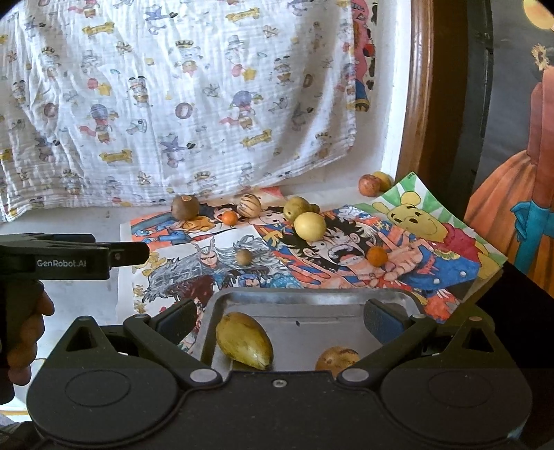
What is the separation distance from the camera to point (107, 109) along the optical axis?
0.39m

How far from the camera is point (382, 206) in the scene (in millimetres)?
656

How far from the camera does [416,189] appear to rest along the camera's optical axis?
2.165 feet

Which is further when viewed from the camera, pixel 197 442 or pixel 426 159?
pixel 426 159

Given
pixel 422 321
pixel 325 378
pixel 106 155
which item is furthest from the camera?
pixel 106 155

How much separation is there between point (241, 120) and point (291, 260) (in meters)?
0.31

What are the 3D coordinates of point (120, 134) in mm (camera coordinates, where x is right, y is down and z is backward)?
(-322, -212, -422)

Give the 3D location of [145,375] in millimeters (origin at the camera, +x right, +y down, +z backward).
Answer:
(-33, 33, -51)

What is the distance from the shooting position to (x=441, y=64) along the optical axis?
0.49m

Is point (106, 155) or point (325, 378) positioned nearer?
point (325, 378)

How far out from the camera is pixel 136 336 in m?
0.07

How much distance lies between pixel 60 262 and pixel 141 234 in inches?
15.85

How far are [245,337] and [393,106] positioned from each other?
749 mm

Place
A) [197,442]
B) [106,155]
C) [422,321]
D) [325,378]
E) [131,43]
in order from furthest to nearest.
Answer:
[106,155], [131,43], [422,321], [325,378], [197,442]

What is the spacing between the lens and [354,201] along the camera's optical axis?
685mm

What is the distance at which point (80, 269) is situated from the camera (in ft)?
0.43

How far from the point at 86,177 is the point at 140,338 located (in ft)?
1.80

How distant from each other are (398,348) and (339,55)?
66.7 centimetres

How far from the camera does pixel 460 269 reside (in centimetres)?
36.7

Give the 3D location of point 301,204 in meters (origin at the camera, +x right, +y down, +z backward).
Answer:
(0.044, -0.072, -0.536)

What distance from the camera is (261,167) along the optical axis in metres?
0.58

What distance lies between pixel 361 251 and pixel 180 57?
1.722 ft

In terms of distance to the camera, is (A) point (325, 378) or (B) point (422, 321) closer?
(A) point (325, 378)
